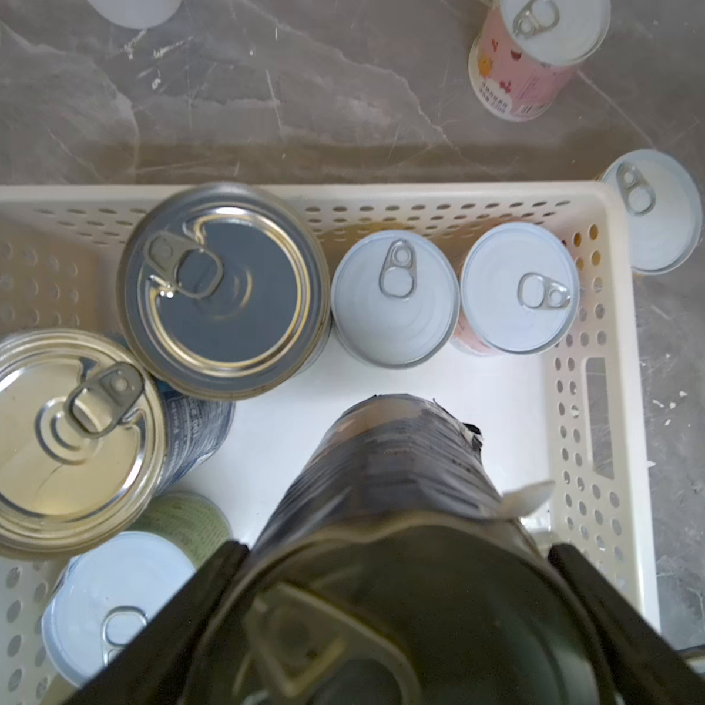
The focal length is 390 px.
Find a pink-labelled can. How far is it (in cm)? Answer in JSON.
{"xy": [534, 42], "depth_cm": 24.9}
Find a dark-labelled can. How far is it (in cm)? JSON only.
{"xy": [221, 270], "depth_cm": 16.8}
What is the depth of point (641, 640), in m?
0.065
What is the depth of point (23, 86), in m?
0.261
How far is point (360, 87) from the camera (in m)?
0.294
